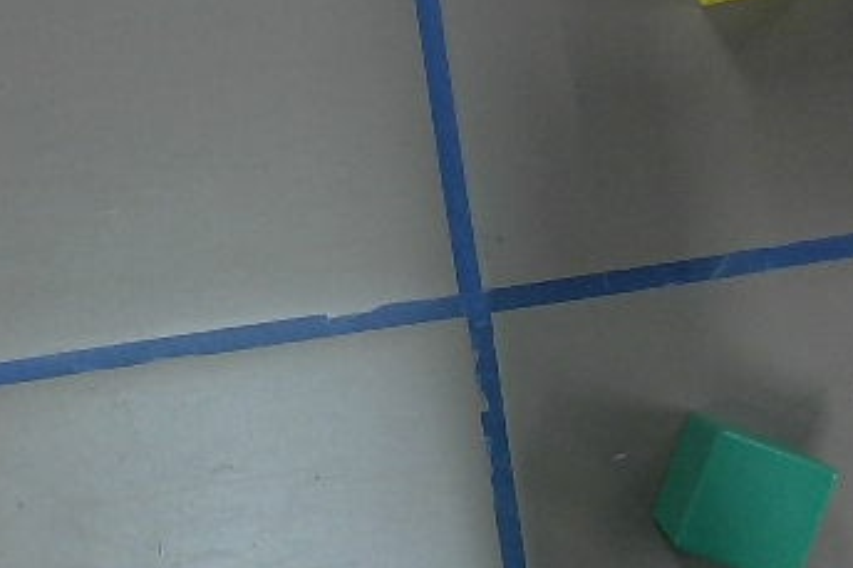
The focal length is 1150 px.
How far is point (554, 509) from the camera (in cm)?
49.1
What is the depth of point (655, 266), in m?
0.481
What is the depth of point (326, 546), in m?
0.497
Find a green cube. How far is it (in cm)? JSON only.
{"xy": [745, 504], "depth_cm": 44.4}
